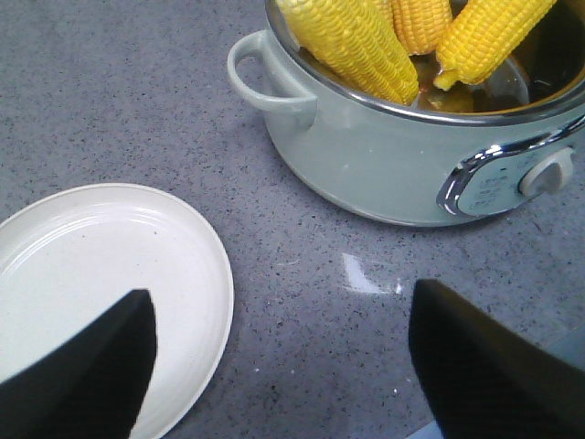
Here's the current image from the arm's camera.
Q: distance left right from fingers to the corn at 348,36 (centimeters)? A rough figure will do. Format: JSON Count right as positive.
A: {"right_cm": 4}
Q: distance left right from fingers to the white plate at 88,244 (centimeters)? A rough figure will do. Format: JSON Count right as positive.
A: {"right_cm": -14}
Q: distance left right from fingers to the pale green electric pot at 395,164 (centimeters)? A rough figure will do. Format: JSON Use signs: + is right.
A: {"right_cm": 7}
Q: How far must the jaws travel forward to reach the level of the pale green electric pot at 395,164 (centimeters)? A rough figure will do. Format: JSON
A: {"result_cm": 17}
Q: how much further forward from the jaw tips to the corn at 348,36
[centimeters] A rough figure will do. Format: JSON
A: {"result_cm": 17}
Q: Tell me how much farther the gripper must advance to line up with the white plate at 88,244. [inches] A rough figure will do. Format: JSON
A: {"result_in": 8}
